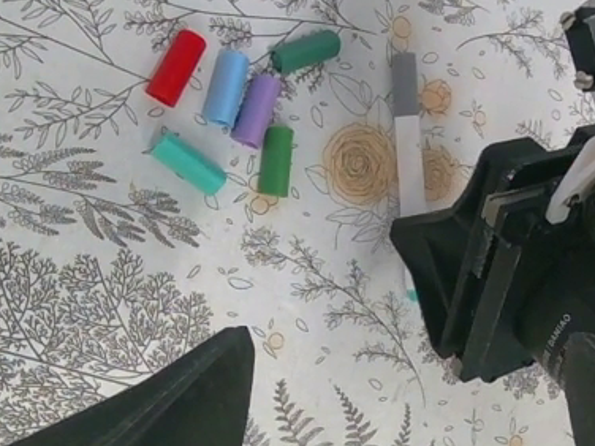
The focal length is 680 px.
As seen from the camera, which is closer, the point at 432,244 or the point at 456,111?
the point at 432,244

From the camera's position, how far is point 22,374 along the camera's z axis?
0.28m

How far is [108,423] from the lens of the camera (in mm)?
98

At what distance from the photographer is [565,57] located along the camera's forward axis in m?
0.38

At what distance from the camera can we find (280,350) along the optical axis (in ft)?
1.05

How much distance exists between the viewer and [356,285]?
1.091ft

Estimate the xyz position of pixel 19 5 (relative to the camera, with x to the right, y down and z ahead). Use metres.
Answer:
(-0.100, -0.080, 0.278)

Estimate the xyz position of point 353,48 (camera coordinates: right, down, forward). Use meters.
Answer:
(0.028, -0.083, 0.329)

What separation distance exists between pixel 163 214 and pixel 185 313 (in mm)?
43

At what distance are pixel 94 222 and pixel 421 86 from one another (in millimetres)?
167

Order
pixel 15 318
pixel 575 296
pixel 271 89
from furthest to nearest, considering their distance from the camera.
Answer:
pixel 271 89, pixel 15 318, pixel 575 296

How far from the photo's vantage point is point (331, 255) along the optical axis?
32.7 centimetres

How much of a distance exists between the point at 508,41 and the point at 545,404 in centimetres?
21.0

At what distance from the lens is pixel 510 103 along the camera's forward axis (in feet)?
1.20

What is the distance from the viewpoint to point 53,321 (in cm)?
28.4

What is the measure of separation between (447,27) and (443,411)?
20.2 cm

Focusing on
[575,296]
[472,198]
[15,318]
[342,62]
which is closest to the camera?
[575,296]

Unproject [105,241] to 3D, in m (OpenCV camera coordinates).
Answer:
(-0.075, 0.008, 0.290)

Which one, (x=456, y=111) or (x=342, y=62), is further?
(x=456, y=111)

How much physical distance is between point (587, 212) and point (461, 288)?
5.9cm

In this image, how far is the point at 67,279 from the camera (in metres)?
0.28
